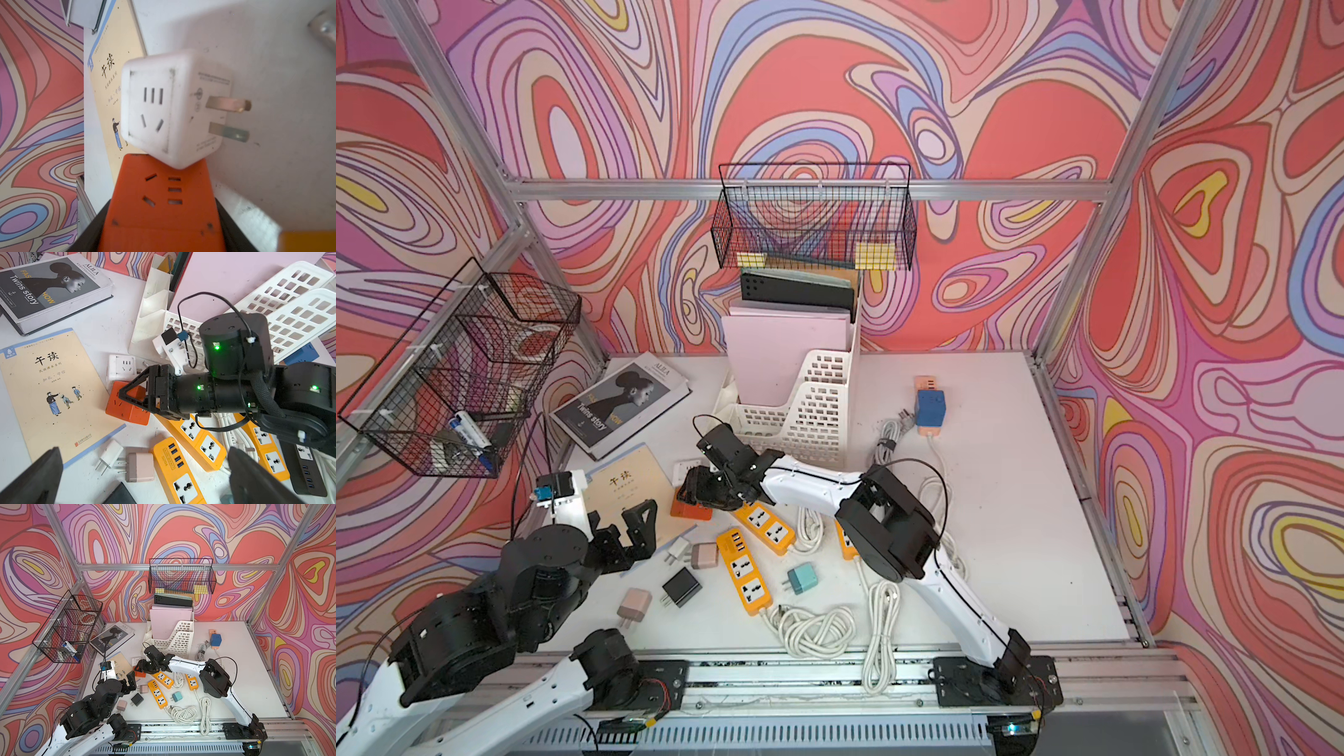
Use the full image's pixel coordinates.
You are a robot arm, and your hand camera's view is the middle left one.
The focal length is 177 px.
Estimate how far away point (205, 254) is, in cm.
33.1
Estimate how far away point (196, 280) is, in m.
0.375
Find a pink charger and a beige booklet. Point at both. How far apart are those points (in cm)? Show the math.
Pink charger: pixel (139, 467), depth ~ 30.2 cm
Beige booklet: pixel (53, 393), depth ~ 35.0 cm
Offset in the image plane ~ 20.4 cm
Depth offset = 35.0 - 30.2 = 4.8 cm
Total distance = sqrt(offset in the image plane**2 + depth offset**2) = sqrt(20.4**2 + 4.8**2) = 21.0 cm
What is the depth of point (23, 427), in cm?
30.8
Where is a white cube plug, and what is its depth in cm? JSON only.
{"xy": [122, 368], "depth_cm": 35.7}
